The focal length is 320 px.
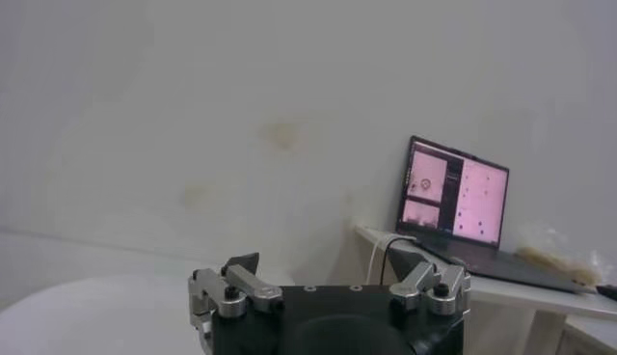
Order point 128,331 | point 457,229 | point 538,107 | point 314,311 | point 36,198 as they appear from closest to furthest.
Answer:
1. point 314,311
2. point 128,331
3. point 36,198
4. point 457,229
5. point 538,107

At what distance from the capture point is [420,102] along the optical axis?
84.0cm

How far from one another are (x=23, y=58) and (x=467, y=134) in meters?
1.033

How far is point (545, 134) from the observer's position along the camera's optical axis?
38.75 inches

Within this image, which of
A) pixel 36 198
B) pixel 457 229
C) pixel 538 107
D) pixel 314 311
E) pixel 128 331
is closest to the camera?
pixel 314 311

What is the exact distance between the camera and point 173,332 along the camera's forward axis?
16.93 inches

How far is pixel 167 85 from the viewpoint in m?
0.658

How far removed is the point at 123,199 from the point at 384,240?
55.2 cm

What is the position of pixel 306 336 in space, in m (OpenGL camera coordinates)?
(-0.002, -0.063, -0.131)

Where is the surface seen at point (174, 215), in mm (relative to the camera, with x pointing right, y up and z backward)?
(-297, -70, -687)

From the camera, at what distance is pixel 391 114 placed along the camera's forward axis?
2.681 feet

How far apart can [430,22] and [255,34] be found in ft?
1.518

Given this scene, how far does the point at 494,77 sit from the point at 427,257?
23.68 inches

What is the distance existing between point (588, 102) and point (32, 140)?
151.5cm

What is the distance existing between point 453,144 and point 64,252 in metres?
0.933

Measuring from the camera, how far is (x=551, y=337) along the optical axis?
0.779m

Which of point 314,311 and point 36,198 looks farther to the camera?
point 36,198

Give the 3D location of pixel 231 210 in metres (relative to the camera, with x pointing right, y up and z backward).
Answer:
(-0.180, -0.062, -0.722)

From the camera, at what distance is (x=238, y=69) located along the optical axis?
697mm

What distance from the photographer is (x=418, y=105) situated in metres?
0.838

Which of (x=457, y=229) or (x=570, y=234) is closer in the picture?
(x=457, y=229)

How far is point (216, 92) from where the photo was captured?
0.687 meters

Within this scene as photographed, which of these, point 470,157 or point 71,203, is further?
point 470,157
